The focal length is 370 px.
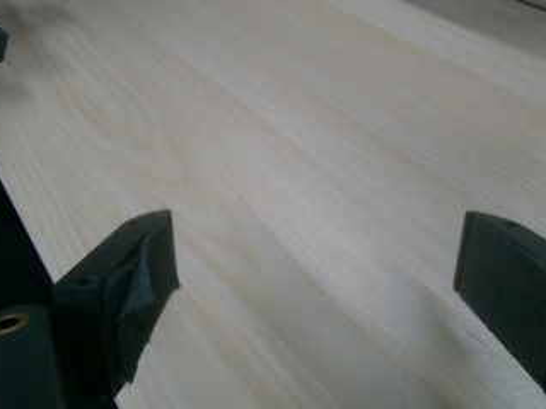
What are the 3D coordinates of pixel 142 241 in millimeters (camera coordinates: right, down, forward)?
(-28, 8, 80)

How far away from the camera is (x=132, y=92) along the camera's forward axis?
196 millimetres

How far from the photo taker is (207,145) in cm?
16.8

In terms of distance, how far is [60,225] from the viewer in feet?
0.526

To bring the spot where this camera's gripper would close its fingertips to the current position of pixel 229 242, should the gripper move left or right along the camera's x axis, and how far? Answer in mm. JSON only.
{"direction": "left", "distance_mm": 28}

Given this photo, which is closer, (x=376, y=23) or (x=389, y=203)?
(x=389, y=203)

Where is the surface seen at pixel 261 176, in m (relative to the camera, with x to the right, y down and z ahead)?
(-0.004, -0.012, 0.154)

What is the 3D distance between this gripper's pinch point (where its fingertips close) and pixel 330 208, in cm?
3.1

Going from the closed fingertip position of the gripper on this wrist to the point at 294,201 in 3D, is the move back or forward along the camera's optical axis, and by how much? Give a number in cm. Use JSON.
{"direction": "forward", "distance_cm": 3.3}

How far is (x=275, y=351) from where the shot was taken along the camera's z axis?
0.387ft

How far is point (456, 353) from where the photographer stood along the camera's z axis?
0.108 metres

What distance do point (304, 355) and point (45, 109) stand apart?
186mm

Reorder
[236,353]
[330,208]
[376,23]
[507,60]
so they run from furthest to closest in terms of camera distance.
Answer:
1. [376,23]
2. [507,60]
3. [330,208]
4. [236,353]

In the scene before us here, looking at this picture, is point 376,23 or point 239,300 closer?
point 239,300

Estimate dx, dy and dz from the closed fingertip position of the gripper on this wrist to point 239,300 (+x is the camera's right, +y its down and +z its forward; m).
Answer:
(-0.023, 0.027, 0.017)

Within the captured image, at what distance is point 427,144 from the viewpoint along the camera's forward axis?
148mm

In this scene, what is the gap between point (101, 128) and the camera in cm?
18.6

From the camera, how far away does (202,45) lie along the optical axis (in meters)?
0.207

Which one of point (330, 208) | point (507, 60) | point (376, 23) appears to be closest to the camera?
point (330, 208)

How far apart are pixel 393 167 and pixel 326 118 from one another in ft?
0.126

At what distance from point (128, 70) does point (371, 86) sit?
0.132 meters

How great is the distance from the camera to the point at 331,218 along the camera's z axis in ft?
0.453

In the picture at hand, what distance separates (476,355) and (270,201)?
0.086 meters

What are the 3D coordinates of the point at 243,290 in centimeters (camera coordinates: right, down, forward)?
(-1.0, 3.0, 13.1)

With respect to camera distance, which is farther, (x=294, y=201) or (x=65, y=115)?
(x=65, y=115)

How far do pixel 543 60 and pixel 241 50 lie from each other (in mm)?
142

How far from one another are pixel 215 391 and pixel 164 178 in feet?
0.294
